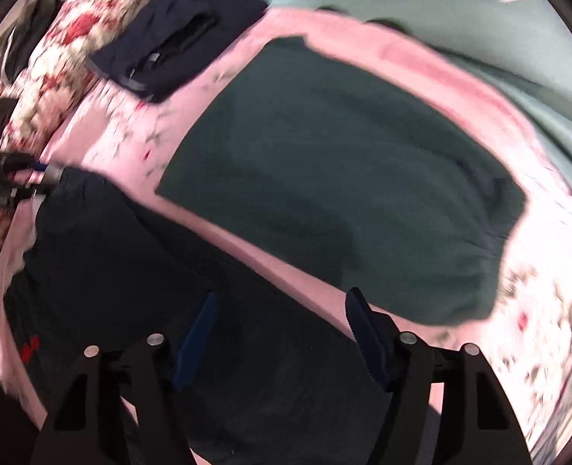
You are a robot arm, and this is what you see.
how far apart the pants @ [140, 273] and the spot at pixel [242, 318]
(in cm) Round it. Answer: 8 centimetres.
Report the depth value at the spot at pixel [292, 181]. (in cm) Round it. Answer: 14 centimetres.
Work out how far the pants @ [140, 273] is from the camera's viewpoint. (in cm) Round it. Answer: 14 centimetres.
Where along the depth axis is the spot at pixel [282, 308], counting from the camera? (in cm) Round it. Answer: 13 centimetres.
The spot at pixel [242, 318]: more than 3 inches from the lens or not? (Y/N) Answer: Y.
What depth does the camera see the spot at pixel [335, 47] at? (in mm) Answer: 159 millimetres.
